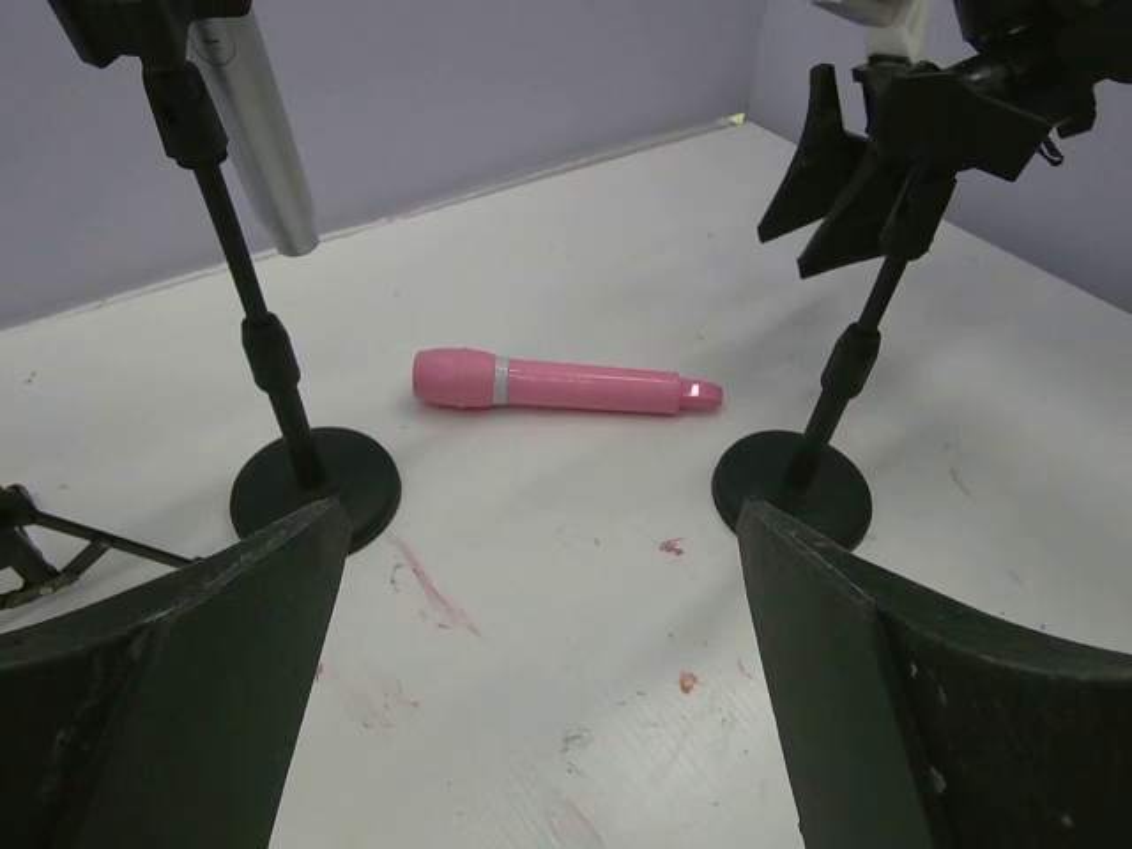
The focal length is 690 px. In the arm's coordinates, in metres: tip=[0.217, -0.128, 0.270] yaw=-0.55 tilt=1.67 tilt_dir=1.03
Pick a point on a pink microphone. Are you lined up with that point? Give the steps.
Pink microphone: at (466, 379)
Spot straight below the gripper: below the image
Gap right in the image ~ -0.060 m
Gap up in the image ~ 0.296 m
Image right, in the arm's axes = (cos(yaw), sin(yaw)) = (cos(-0.55), sin(-0.55)) = (0.853, -0.523)
Image up, in the arm's axes = (-sin(yaw), cos(yaw)) = (0.523, 0.853)
Move = gap right * image right + gap up * image up = -0.060 * (0.853, -0.523) + 0.296 * (0.523, 0.853) = (0.104, 0.284) m
New position = tip + move = (0.217, -0.128) + (0.104, 0.284) = (0.321, 0.156) m
Distance to move = sqrt(0.104**2 + 0.284**2) = 0.302 m
Lined up (within 0.02 m)? 0.302 >= 0.02, so no
